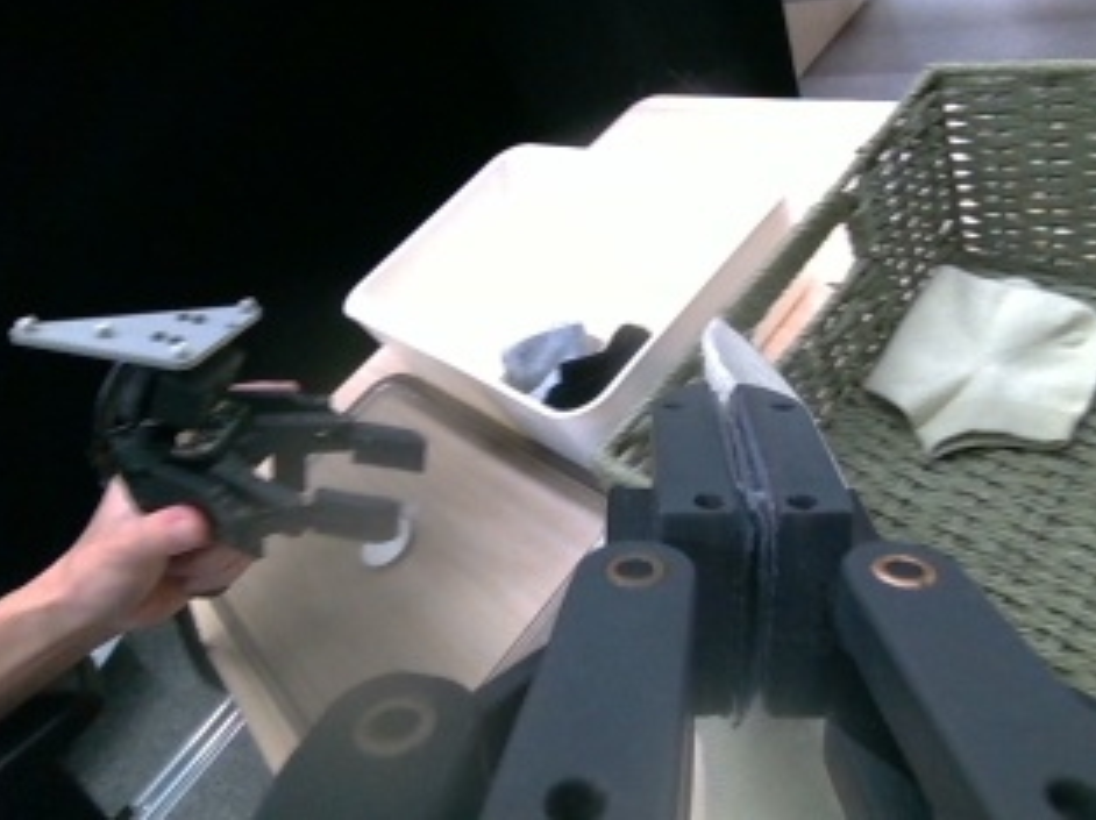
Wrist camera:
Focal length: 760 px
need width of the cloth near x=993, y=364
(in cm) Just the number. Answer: 9
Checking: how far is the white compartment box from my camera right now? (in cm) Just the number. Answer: 58
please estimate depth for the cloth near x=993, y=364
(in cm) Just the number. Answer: 35
